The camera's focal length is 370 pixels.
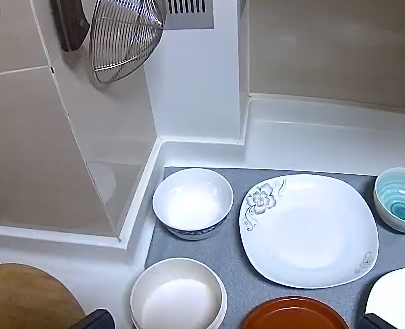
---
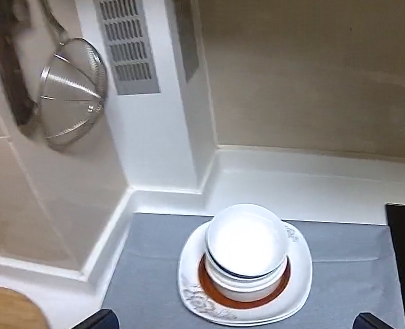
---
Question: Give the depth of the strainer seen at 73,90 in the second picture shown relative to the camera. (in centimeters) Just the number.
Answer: 48.7

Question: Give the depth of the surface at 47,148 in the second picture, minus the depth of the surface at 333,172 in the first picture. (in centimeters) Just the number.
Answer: -13.5

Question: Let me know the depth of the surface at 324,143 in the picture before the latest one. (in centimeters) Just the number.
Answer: 70.1

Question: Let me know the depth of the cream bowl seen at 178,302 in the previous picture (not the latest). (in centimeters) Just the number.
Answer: 48.0

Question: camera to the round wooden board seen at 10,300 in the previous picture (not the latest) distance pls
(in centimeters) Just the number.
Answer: 49.3

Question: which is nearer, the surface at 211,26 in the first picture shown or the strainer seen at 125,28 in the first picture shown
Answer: strainer seen at 125,28 in the first picture shown

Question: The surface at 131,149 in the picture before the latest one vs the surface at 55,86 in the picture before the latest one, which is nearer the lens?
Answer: surface at 55,86 in the picture before the latest one

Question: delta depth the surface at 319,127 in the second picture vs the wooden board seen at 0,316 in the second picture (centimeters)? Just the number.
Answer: 15.0

